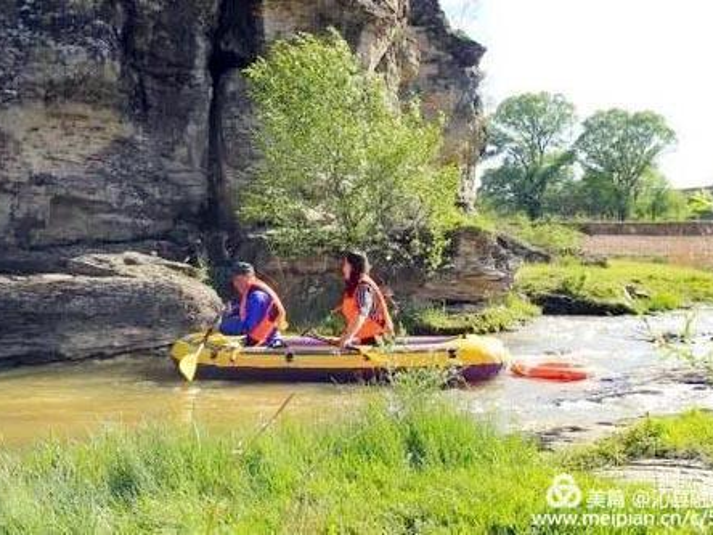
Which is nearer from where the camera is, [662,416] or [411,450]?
[411,450]

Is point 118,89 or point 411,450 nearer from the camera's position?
point 411,450

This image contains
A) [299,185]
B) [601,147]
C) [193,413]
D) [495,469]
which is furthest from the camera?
[601,147]

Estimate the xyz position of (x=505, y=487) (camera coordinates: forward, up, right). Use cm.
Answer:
(434, -107, 72)

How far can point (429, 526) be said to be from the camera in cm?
397

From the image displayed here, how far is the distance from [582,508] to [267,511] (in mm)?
1463

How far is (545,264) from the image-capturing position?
26.3 meters

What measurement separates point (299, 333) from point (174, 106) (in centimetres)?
585

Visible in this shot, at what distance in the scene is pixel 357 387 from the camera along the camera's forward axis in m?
10.0

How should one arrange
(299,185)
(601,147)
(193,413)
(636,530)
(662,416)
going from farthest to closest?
(601,147) > (299,185) > (193,413) > (662,416) > (636,530)

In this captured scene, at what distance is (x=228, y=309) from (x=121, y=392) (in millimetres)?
2630

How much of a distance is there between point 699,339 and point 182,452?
10864mm

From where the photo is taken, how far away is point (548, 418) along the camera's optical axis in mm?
8059

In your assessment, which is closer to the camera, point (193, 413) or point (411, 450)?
point (411, 450)

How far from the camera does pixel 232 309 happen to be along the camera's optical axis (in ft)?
41.3

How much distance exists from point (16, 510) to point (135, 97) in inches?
570

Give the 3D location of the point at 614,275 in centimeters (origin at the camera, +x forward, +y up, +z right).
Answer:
(2420, -22, 692)

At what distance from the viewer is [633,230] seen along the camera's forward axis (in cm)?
3714

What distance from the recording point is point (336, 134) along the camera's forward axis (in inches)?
619

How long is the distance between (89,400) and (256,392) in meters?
1.89

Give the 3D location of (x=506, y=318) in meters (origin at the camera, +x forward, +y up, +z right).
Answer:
(16.96, -0.97, 2.84)

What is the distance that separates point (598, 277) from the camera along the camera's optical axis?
2316cm

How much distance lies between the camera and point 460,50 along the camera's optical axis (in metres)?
25.5
